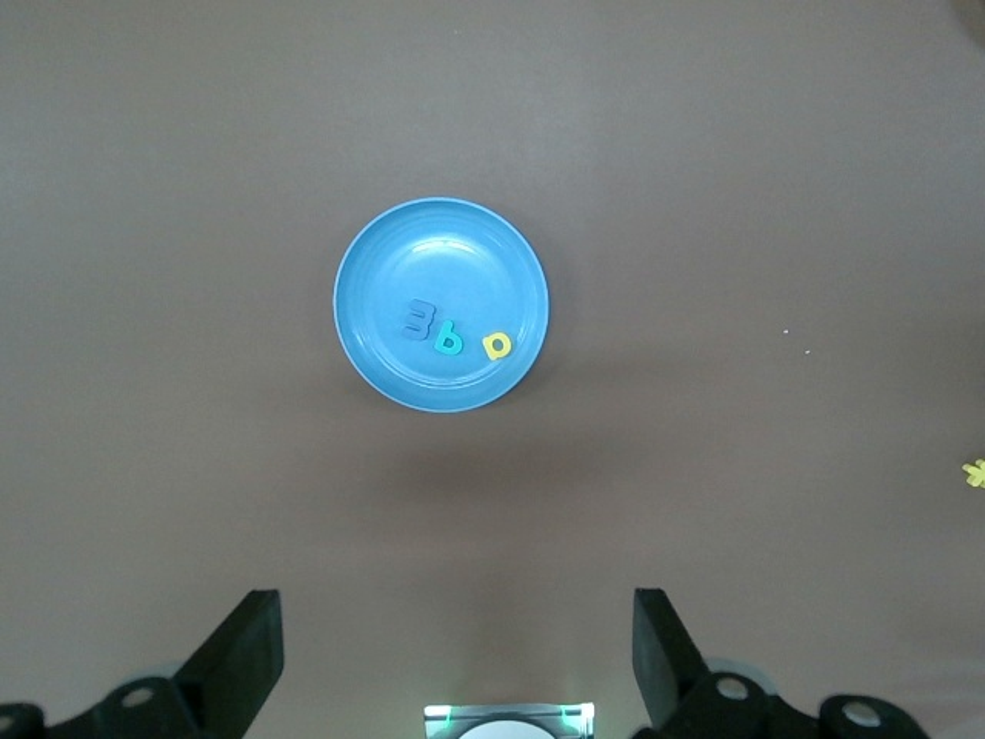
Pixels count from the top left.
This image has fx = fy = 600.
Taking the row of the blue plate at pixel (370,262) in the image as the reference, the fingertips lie below it.
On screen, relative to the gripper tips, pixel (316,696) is lower.
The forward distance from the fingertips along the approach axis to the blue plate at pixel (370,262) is 40.1 cm.
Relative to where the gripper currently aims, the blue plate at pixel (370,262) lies 10.8 cm left and 13.3 cm up.
